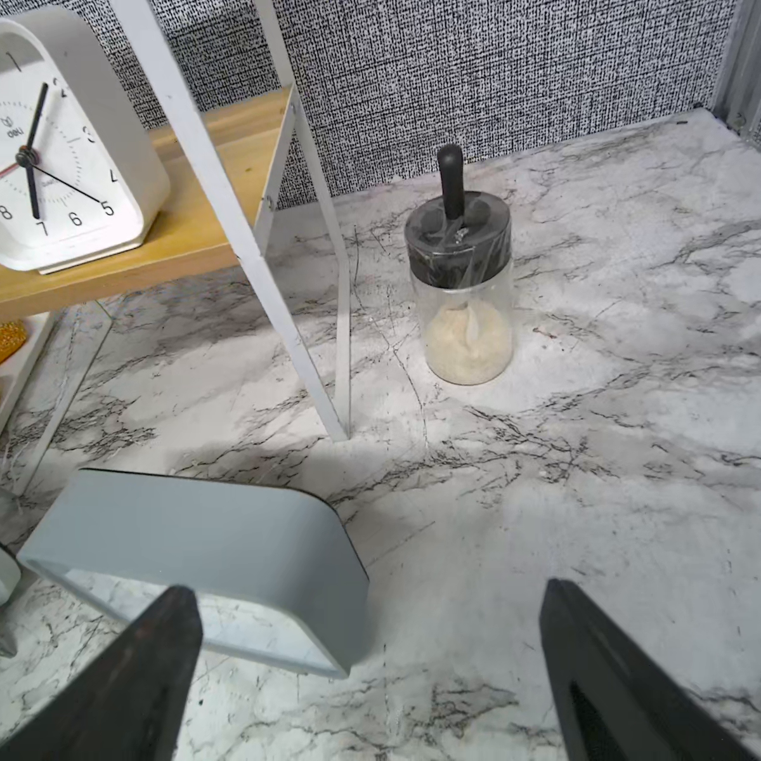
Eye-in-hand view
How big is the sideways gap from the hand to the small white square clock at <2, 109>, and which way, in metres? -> 0.16 m left or so.
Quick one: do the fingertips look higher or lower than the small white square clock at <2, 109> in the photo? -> In the photo, the fingertips appear lower than the small white square clock at <2, 109>.
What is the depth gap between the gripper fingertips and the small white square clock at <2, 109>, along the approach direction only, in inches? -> 6 in along the approach axis.
